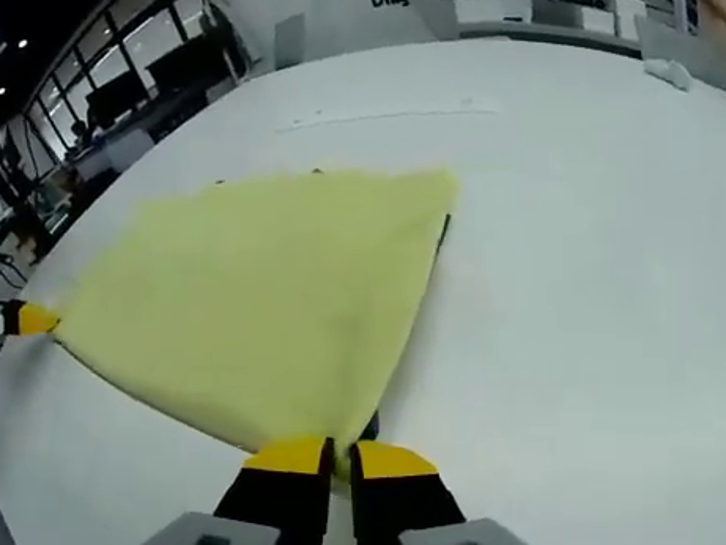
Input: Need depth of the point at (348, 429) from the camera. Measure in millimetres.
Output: 121 mm
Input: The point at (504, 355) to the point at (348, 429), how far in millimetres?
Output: 76 mm
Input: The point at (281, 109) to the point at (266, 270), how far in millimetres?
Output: 427 mm
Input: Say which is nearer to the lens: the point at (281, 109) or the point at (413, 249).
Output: the point at (413, 249)
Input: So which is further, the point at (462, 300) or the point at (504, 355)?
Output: the point at (462, 300)
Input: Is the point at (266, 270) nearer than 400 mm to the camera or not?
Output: yes
